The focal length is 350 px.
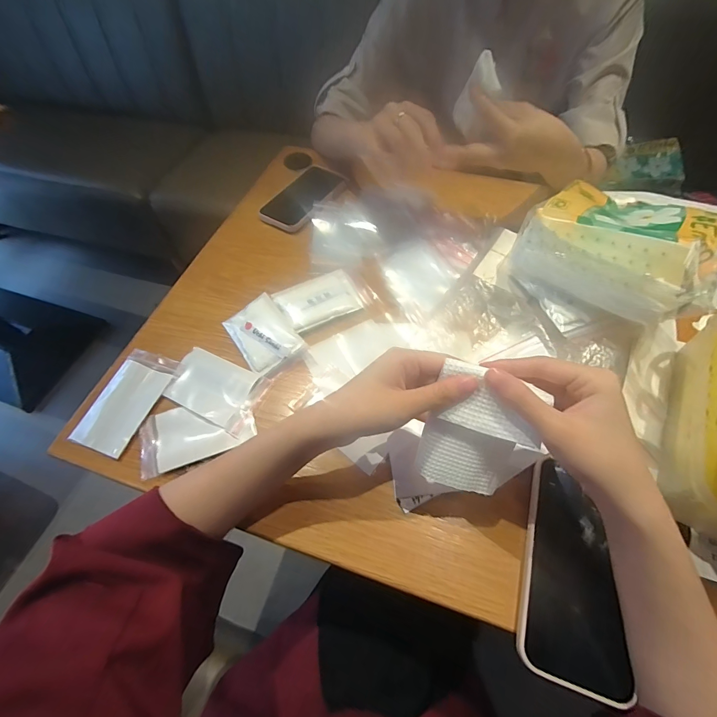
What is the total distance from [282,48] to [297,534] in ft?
5.051

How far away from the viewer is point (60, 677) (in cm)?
19.9

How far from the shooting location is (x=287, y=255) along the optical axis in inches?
19.99

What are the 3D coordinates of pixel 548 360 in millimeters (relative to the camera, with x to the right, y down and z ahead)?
(136, 2, 252)

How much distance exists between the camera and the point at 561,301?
0.378 metres

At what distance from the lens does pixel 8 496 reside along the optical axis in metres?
1.065

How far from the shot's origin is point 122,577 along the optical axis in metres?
0.260

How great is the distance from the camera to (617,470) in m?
0.220

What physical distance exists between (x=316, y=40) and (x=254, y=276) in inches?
49.81

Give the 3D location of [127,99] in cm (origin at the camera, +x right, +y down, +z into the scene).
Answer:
(-89.9, -100.7, 137.2)

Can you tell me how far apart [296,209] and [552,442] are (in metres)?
0.549

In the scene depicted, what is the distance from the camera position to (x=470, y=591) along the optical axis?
0.956 ft

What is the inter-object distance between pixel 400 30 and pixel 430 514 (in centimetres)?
74.2

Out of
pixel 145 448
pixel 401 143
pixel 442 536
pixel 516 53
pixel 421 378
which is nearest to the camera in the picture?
pixel 421 378

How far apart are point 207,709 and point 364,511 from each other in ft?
1.183

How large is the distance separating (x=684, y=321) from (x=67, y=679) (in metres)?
0.648

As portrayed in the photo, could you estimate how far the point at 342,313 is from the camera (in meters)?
0.437

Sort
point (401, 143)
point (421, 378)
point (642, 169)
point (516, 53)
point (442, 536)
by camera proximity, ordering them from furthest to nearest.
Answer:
1. point (642, 169)
2. point (516, 53)
3. point (401, 143)
4. point (442, 536)
5. point (421, 378)

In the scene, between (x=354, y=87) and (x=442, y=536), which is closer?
(x=442, y=536)

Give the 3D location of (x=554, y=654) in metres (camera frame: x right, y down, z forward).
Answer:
(0.144, 0.217, 0.259)

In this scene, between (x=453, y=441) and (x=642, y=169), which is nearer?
(x=453, y=441)

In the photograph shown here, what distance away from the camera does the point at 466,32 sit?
58.8cm

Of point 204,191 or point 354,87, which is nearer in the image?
point 354,87
